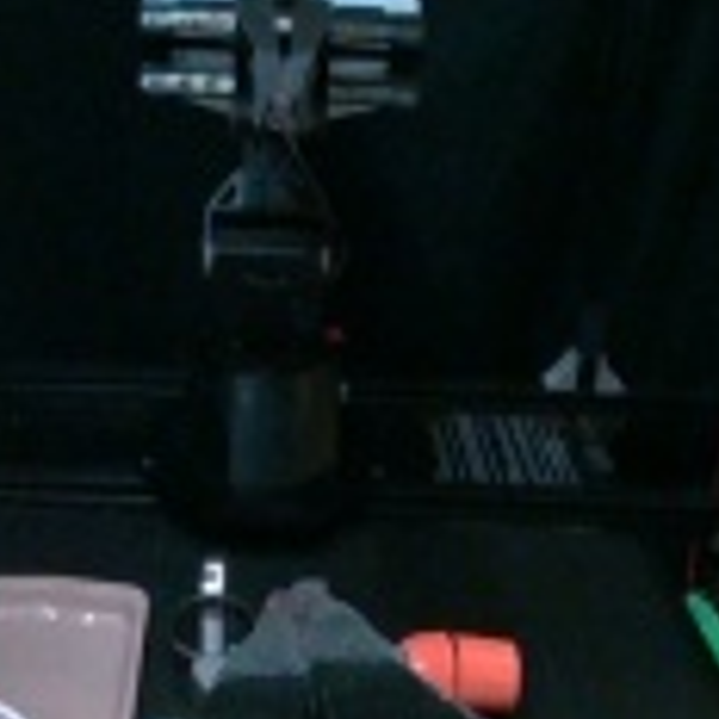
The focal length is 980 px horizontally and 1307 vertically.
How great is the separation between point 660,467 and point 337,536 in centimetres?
32.3

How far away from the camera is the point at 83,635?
61.9 centimetres

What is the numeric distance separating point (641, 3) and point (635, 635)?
0.414 metres

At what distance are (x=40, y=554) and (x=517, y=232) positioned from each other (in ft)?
1.574

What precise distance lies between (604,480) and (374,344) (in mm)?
236

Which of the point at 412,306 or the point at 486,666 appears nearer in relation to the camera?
the point at 486,666

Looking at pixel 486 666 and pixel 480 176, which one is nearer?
pixel 486 666

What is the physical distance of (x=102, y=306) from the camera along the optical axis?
3.000 ft

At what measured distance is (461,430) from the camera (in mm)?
881

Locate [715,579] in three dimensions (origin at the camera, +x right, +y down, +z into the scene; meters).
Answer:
(0.288, 0.136, 0.817)

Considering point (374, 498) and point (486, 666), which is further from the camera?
point (374, 498)

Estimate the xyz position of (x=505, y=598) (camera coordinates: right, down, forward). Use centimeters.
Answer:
(10.3, 12.9, 70.2)

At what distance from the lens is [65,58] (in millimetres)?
855

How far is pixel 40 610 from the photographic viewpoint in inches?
24.87

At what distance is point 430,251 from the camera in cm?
92.2

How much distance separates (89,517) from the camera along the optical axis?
74.1 centimetres

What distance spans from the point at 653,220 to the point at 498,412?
0.620 feet

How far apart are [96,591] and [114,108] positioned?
14.48 inches

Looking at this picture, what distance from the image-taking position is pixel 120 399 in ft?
2.916

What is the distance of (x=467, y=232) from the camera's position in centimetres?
92.0

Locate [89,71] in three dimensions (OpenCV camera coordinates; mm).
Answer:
(-239, -191, 858)
